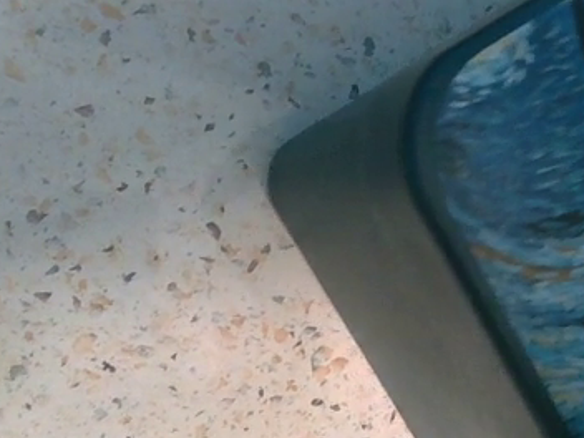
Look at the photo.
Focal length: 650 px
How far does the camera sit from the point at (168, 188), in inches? roughly 5.6in
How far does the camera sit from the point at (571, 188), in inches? roughly 3.2in
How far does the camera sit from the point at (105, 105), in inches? roughly 5.4in
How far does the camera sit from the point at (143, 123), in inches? roughly 5.5in
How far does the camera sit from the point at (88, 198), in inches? roughly 5.4in
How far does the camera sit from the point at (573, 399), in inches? roughly 3.2in
